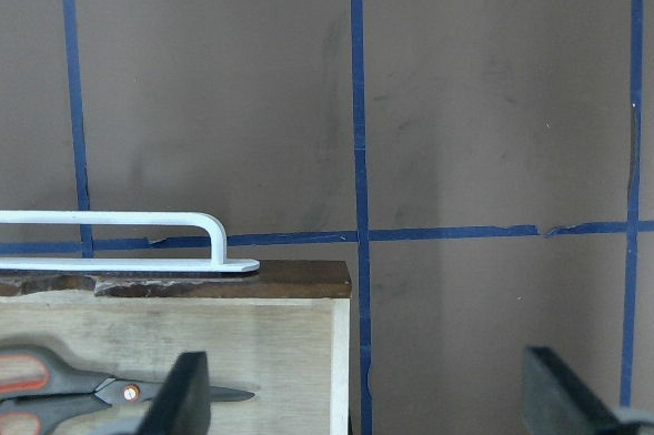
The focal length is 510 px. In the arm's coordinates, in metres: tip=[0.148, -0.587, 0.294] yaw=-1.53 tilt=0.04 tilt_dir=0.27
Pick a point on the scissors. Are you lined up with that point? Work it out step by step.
Scissors: at (40, 392)
Spot straight below the gripper: (341, 220)
Offset right in the image ≈ -0.206 m
Offset up in the image ≈ -0.096 m
Image right, in the arm's axes = (cos(yaw), sin(yaw)) = (cos(-1.53), sin(-1.53)) = (0.041, -0.999)
Image up, in the arm's axes = (-sin(yaw), cos(yaw)) = (0.999, 0.041)
Move = offset right * image right + offset up * image up = -0.206 * (0.041, -0.999) + (-0.096) * (0.999, 0.041) = (-0.104, 0.202) m
New position = tip + move = (0.148, -0.587) + (-0.104, 0.202) = (0.044, -0.385) m
Length of the move = sqrt((-0.104)^2 + 0.202^2) = 0.227 m
Lined up (within 0.02 m)? 0.227 >= 0.02, so no
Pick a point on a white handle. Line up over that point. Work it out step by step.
White handle: at (218, 262)
Spot straight below the gripper: (341, 220)
Offset right in the image ≈ -0.077 m
Offset up in the image ≈ -0.002 m
Image right, in the arm's axes = (cos(yaw), sin(yaw)) = (cos(-1.53), sin(-1.53)) = (0.041, -0.999)
Image up, in the arm's axes = (-sin(yaw), cos(yaw)) = (0.999, 0.041)
Move = offset right * image right + offset up * image up = -0.077 * (0.041, -0.999) + (-0.002) * (0.999, 0.041) = (-0.005, 0.077) m
New position = tip + move = (0.148, -0.587) + (-0.005, 0.077) = (0.143, -0.510) m
Length of the move = sqrt((-0.005)^2 + 0.077^2) = 0.077 m
Lined up to begin with (within 0.02 m)? 0.077 >= 0.02, so no
